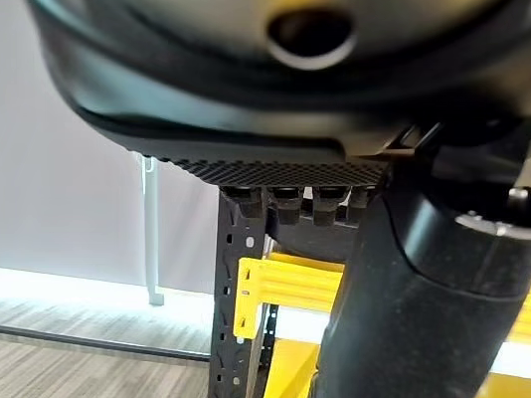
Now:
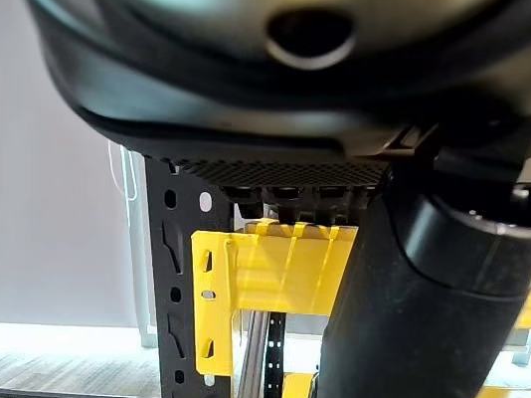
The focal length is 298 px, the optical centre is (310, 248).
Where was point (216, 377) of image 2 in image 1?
[244, 339]
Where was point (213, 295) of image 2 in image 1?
[248, 292]
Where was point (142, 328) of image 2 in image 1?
[150, 288]
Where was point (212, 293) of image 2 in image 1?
[247, 291]
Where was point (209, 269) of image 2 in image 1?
[247, 278]
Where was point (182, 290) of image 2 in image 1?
[229, 288]
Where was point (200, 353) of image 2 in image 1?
[236, 325]
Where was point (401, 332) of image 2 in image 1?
on the gripper
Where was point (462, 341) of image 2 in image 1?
on the gripper
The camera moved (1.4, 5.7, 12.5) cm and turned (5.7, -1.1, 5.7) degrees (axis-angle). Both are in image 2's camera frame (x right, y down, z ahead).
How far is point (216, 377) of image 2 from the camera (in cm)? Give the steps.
Match in image 1: (244, 339)
Lens distortion: small
Without the rotation = (244, 339) rotated by (-5.7, 1.1, -5.7) degrees = (259, 378)
Parallax in x = 259 - 216 = 43 px
Pixels from centre = 259 - 310 = -51 px
Depth = (focal length * move right - pixels from centre * move ahead) / parallax = (298 * 1.4 - (-51) * 12.5) / 43 = (417.2 - (-637.5)) / 43 = 1054.7 / 43 = 24.5 cm
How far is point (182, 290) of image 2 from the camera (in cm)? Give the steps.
Match in image 1: (229, 288)
Lens distortion: small
Without the rotation = (229, 288) rotated by (-5.7, 1.1, -5.7) degrees = (239, 326)
Parallax in x = 239 - 182 = 57 px
Pixels from centre = 239 - 310 = -71 px
Depth = (focal length * move right - pixels from centre * move ahead) / parallax = (298 * 1.4 - (-71) * 12.5) / 57 = (417.2 - (-887.5)) / 57 = 1304.7 / 57 = 22.9 cm
